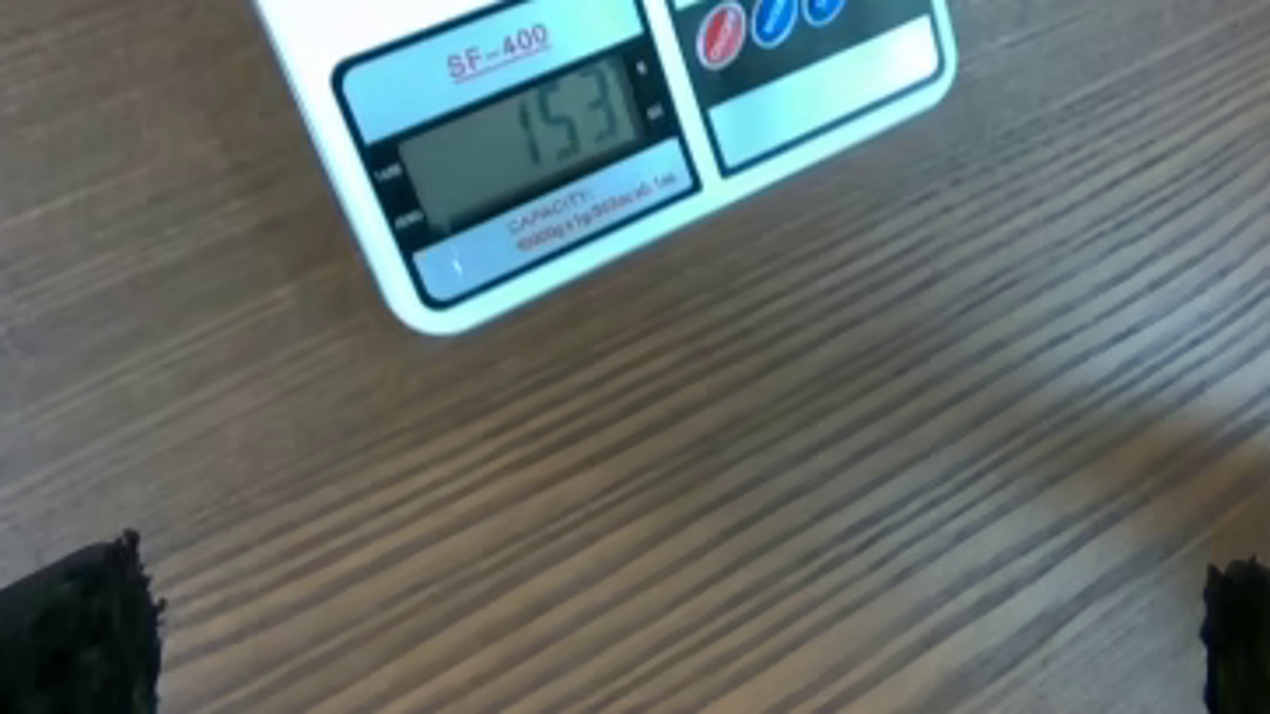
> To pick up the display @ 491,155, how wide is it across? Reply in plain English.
Measured across, the display @ 491,155 comes to 2.1 cm.
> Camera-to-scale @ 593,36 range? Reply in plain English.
The distance between the lens and the scale @ 593,36 is 24.3 cm.
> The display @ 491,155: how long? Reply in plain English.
The estimate for the length of the display @ 491,155 is 4.9 cm.
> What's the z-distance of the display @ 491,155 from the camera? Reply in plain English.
Looking through the camera, the display @ 491,155 is about 23.8 cm away.
